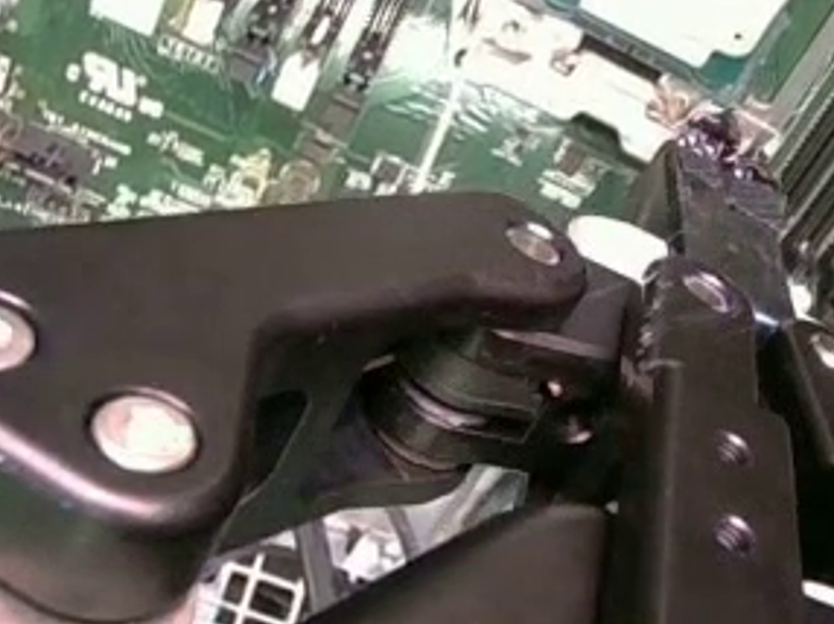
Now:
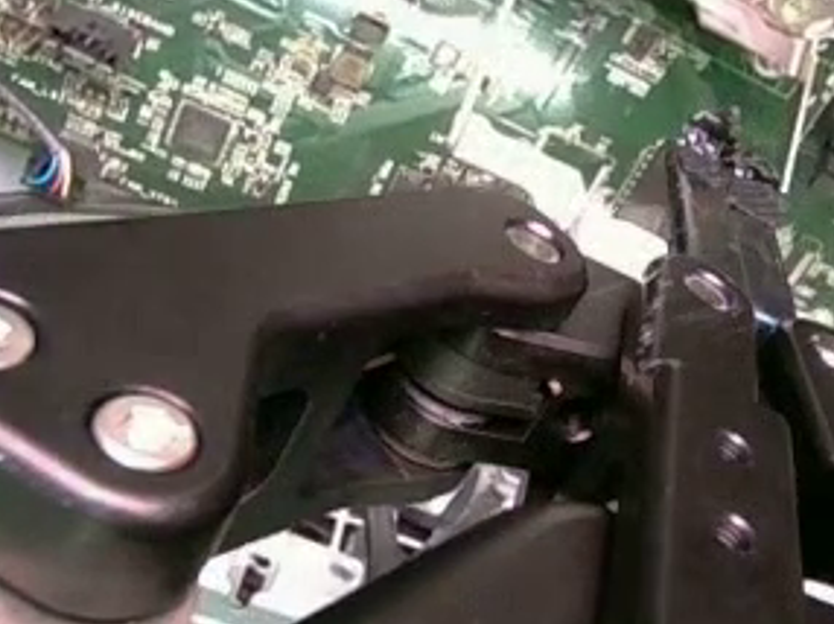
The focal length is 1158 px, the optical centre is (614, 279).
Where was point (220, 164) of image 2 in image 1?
hidden
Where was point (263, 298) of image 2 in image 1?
on the gripper
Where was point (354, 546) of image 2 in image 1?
out of view
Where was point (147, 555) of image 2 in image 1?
on the gripper
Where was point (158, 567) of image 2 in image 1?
on the gripper
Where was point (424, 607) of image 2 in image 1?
on the gripper
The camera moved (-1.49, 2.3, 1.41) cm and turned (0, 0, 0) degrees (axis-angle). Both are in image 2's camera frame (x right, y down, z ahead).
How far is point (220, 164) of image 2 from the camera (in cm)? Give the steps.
Same point in image 1: hidden, so can't triangulate
Depth by eye ~ 25.4 cm
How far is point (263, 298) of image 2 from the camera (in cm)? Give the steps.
Same point in image 1: it moves with the camera, so can't triangulate
Depth by eye ~ 8.6 cm
